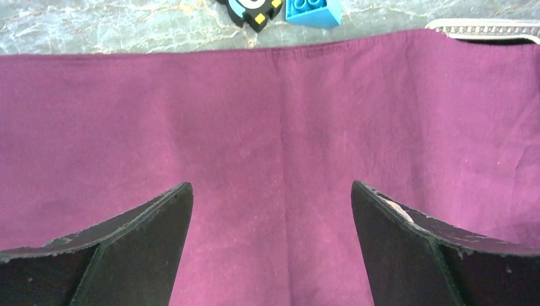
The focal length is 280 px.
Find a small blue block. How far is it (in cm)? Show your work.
Pixel: (306, 15)
Endpoints: (286, 14), (341, 14)
Size in pixels = 341 - 286 = 55 px
Physical size ~ 5.7 cm
Depth = focal length * physical size / size in pixels = 280 * 5.7 / 55 = 29.0 cm
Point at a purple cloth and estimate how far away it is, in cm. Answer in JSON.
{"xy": [400, 111], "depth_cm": 25.2}
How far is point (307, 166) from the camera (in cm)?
27.7
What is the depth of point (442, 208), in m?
0.243
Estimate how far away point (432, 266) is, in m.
0.073
